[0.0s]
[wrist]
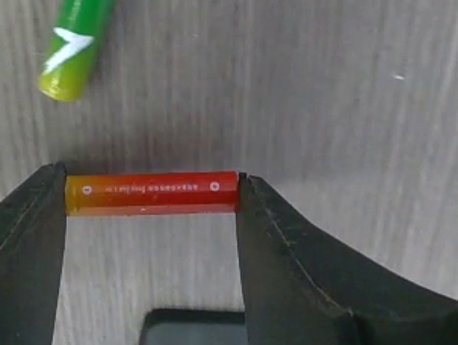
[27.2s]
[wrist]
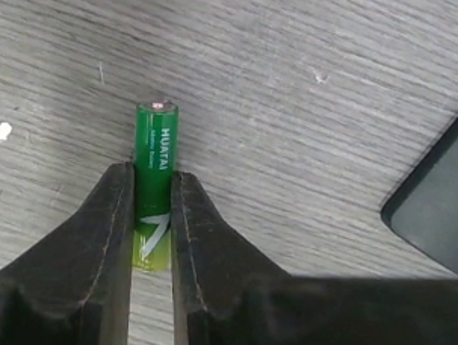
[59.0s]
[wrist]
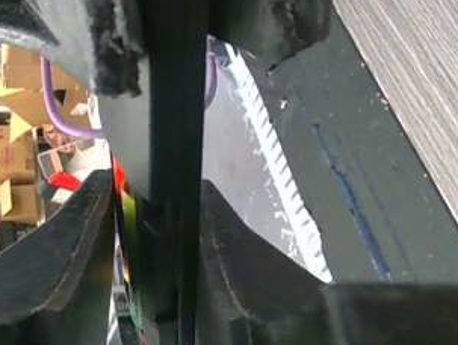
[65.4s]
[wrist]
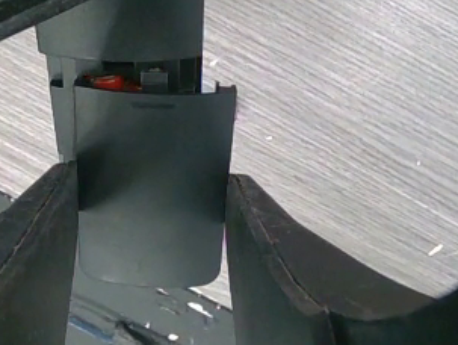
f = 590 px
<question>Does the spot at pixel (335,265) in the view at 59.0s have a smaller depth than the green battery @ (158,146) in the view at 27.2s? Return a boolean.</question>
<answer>False</answer>
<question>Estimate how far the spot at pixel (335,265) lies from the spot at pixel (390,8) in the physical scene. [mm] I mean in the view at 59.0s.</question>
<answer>158</answer>
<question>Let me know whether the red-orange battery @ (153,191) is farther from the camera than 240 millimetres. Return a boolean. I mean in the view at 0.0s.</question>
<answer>False</answer>
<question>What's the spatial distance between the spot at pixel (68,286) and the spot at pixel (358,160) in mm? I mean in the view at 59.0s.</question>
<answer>298</answer>
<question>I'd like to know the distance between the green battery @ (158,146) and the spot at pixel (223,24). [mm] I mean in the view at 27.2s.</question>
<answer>34</answer>
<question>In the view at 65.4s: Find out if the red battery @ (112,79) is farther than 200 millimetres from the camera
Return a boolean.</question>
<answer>False</answer>
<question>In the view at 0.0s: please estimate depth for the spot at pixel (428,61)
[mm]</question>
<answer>153</answer>
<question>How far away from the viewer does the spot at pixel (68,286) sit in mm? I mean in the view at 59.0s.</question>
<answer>76</answer>
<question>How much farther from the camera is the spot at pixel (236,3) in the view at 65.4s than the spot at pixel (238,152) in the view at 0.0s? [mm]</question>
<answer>121</answer>
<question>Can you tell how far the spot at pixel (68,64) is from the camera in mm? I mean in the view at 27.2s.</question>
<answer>141</answer>
